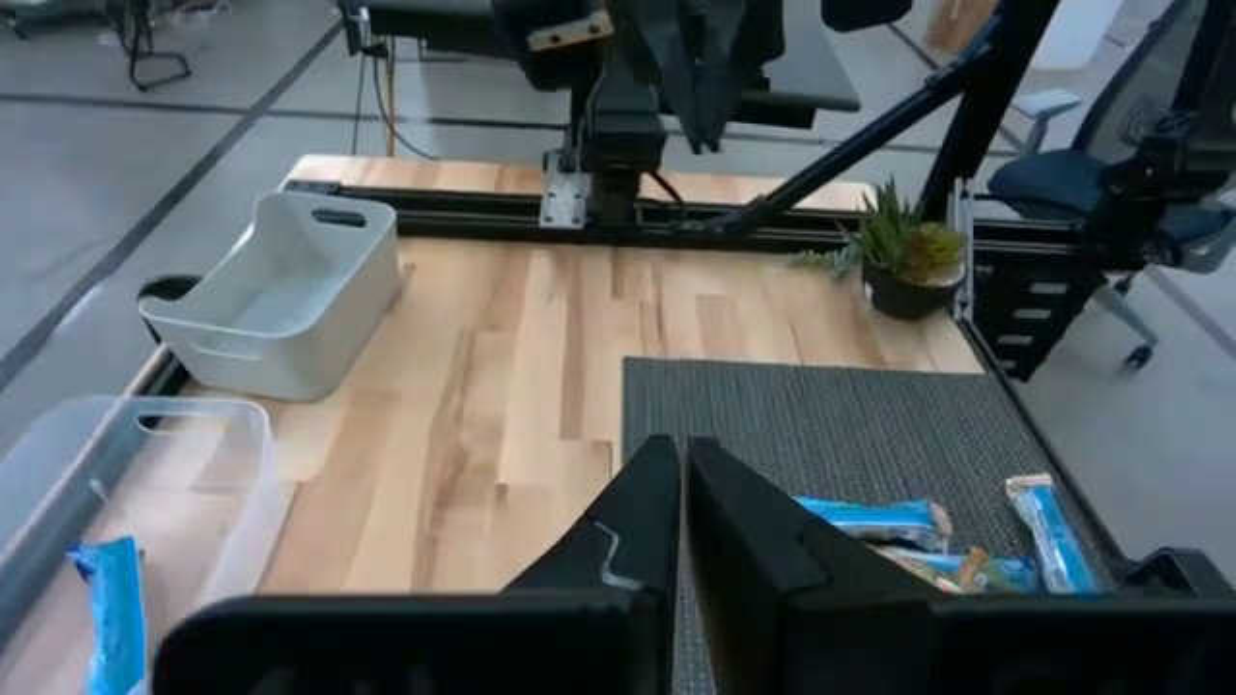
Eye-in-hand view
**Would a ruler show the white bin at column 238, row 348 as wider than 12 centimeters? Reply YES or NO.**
YES

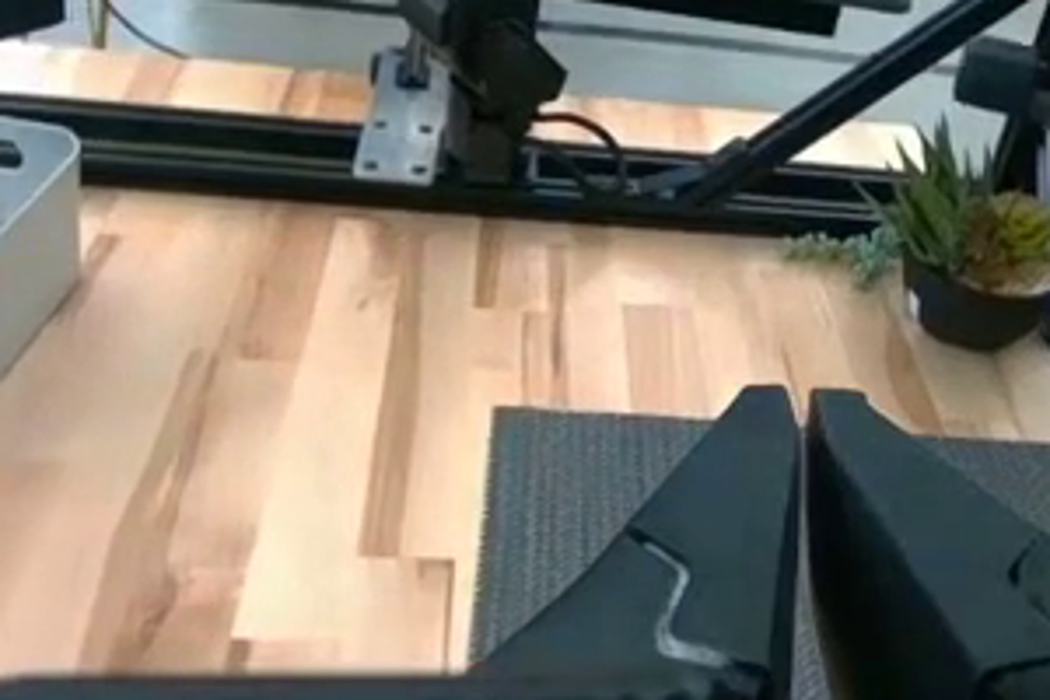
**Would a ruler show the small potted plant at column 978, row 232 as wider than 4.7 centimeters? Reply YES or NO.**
YES

